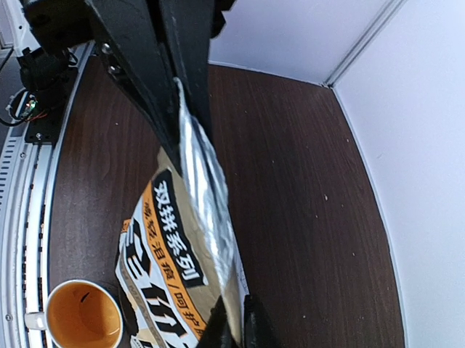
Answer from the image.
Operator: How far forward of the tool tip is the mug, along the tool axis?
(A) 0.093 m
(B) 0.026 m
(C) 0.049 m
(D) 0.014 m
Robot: A
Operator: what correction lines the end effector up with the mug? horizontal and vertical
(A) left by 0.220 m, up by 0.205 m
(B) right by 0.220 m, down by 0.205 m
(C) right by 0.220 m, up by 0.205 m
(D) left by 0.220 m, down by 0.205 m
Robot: D
